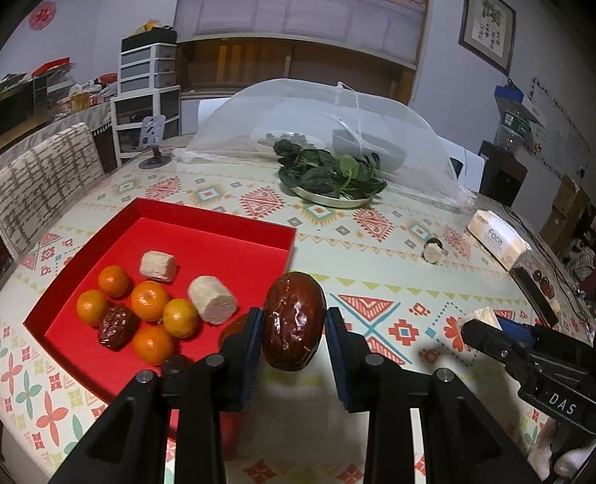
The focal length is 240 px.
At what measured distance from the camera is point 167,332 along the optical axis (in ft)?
0.513

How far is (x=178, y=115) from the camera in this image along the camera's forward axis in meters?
1.277

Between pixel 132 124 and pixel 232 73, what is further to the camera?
pixel 232 73

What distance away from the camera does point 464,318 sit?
0.132 m

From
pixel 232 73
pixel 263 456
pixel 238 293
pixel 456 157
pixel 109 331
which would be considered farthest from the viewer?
pixel 232 73

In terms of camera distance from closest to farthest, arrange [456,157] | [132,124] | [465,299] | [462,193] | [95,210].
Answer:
[465,299] → [95,210] → [462,193] → [456,157] → [132,124]

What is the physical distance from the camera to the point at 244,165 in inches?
18.92

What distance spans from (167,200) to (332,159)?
0.283m

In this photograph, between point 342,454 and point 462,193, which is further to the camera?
point 462,193

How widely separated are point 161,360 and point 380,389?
0.156 m

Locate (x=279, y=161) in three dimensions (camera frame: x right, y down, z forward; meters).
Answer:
(-0.032, -0.147, 0.417)

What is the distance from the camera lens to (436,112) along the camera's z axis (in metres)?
1.192

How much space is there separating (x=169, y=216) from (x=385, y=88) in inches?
61.24

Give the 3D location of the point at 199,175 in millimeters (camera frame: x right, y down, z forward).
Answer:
(-189, -129, 419)

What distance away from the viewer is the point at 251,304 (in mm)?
219

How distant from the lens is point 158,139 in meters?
0.416

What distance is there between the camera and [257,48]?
1.151 meters

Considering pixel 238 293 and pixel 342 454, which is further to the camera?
pixel 238 293

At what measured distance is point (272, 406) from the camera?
0.487 ft

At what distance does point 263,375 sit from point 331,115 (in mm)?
572

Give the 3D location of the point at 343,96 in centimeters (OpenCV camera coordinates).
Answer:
(11.2, -36.0, 50.2)

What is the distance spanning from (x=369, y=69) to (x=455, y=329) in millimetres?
1553

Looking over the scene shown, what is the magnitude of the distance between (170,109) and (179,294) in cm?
145.5
